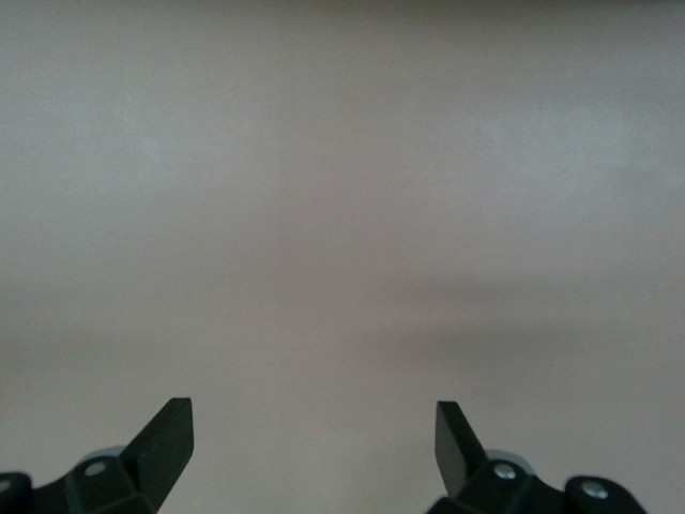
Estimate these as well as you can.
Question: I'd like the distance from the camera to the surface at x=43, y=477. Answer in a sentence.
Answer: The z-distance from the camera to the surface at x=43, y=477 is 59.7 cm.

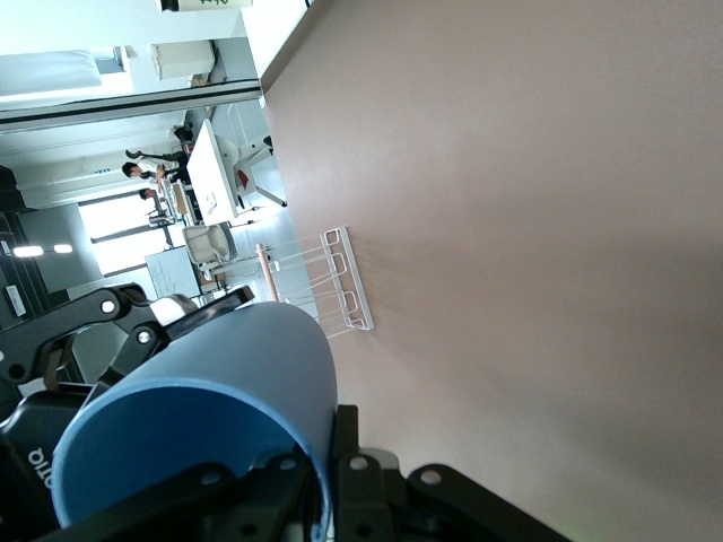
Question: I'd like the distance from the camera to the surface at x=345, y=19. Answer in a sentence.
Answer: The z-distance from the camera to the surface at x=345, y=19 is 68.0 cm.

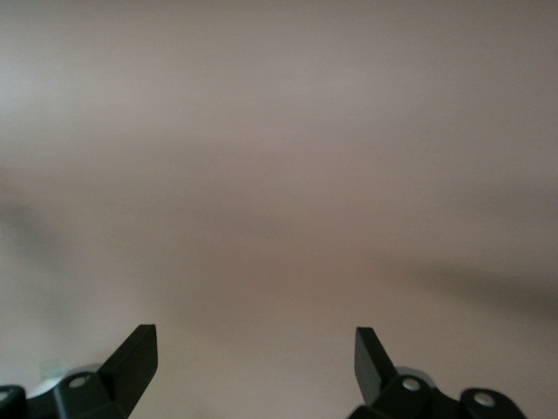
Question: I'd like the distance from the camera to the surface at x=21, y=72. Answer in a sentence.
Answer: The z-distance from the camera to the surface at x=21, y=72 is 66.2 cm.

